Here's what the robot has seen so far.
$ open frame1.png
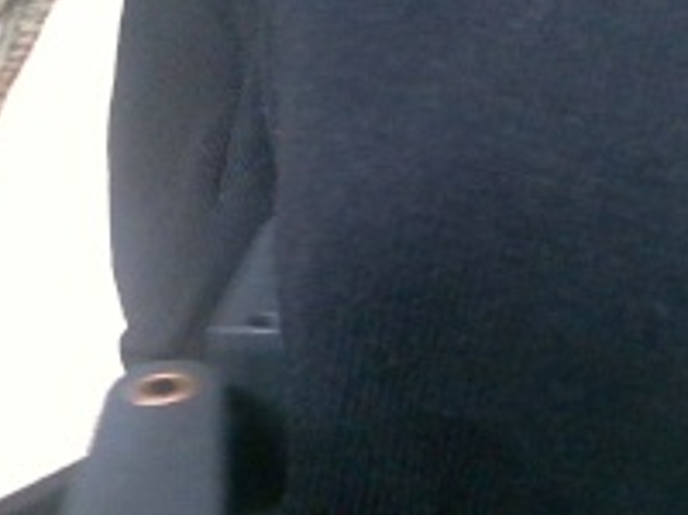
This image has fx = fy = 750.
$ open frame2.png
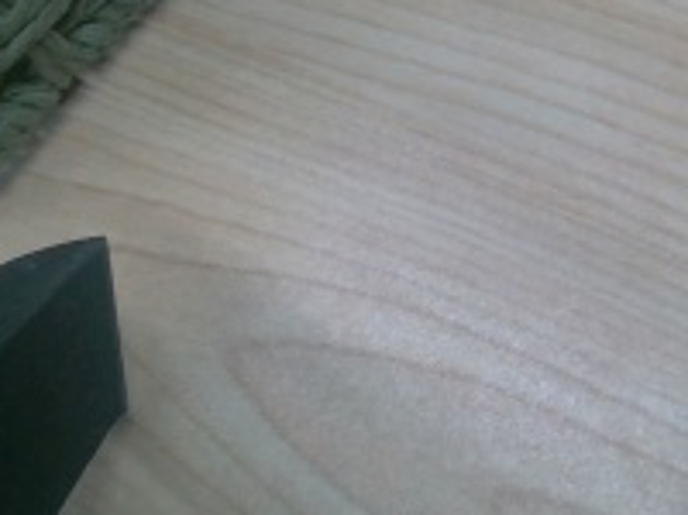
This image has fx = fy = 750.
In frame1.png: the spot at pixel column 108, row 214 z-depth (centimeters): 15.7
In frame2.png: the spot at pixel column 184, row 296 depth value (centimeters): 10.9
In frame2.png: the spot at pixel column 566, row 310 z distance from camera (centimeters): 10.2
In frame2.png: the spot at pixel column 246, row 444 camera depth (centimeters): 10.1
